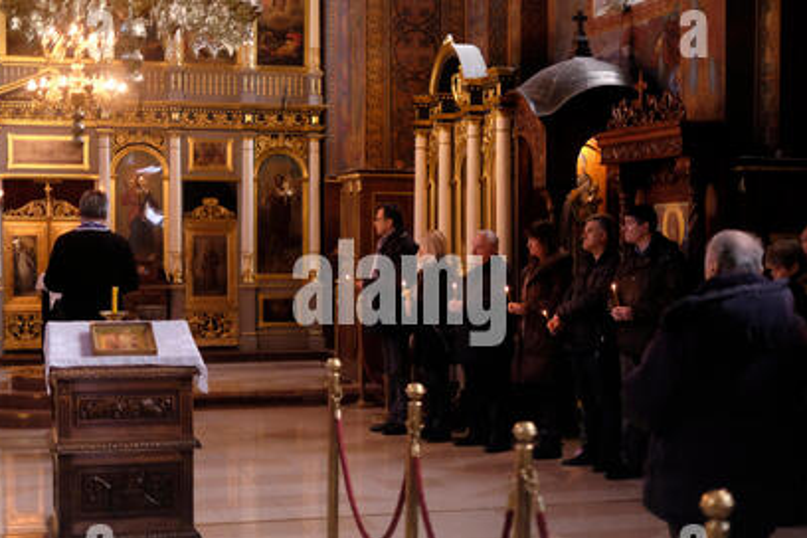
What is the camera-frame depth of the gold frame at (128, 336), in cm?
691.6
